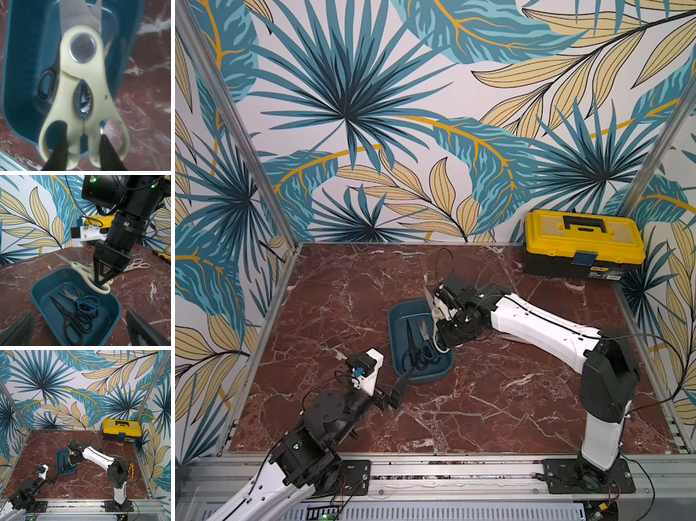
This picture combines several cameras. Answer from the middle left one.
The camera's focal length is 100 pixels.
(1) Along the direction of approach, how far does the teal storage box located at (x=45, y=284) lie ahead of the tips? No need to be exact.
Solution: Close to 20 centimeters.
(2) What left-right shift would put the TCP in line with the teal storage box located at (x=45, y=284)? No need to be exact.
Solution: I'd say 12 centimeters left.
